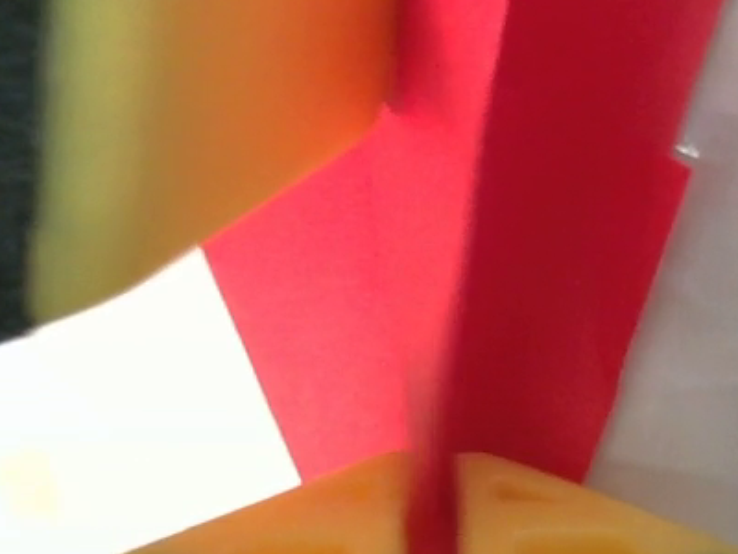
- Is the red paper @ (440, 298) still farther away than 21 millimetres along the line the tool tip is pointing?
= Nope.
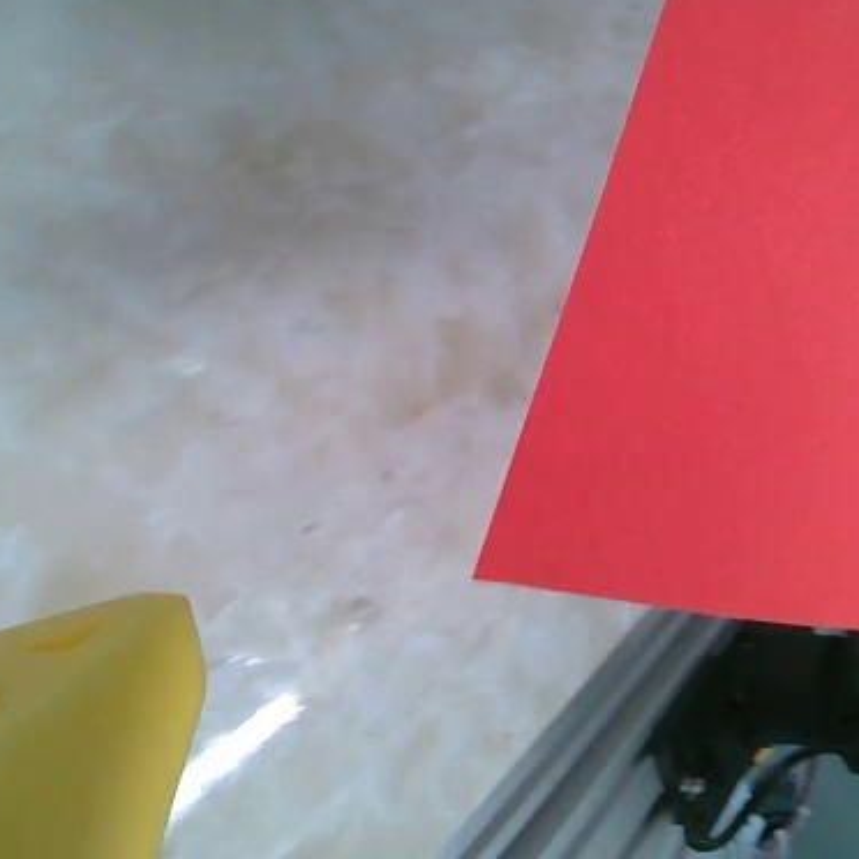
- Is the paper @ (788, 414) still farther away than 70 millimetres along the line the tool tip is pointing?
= Yep.
